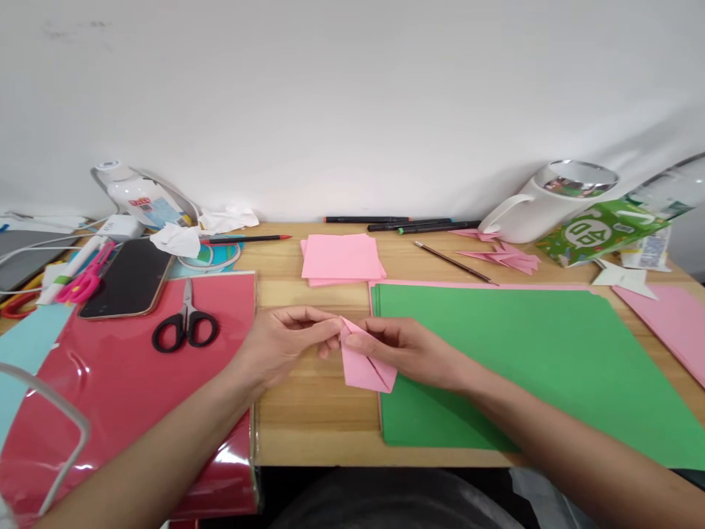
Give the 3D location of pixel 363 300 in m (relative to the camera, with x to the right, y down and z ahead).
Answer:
(0.013, 0.065, 0.315)

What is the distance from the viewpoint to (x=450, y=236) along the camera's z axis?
408 millimetres

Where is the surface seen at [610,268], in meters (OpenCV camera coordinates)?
(0.372, 0.009, 0.381)

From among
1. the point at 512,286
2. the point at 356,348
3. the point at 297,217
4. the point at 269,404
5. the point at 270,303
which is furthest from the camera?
the point at 297,217

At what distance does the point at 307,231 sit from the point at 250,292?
0.167m

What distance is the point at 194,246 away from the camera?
0.321m

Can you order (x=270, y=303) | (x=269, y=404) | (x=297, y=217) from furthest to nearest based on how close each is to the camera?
(x=297, y=217) > (x=270, y=303) > (x=269, y=404)

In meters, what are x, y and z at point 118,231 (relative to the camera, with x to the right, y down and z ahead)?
(-0.353, -0.067, 0.318)

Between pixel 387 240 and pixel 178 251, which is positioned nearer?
pixel 178 251

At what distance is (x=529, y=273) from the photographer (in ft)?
1.214

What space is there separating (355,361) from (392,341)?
0.041 m

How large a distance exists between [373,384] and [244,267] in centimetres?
26.2

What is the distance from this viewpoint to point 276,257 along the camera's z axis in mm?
355

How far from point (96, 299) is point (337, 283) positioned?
0.978ft

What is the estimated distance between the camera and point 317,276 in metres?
0.320

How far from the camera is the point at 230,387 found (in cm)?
16.7

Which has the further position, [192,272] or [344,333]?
[192,272]

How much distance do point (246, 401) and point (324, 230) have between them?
1.031ft

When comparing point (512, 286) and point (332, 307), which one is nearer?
point (332, 307)

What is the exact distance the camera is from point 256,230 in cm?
38.2

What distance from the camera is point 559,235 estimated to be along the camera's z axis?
375 mm

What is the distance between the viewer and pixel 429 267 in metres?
0.359

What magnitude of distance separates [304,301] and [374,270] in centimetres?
11.3
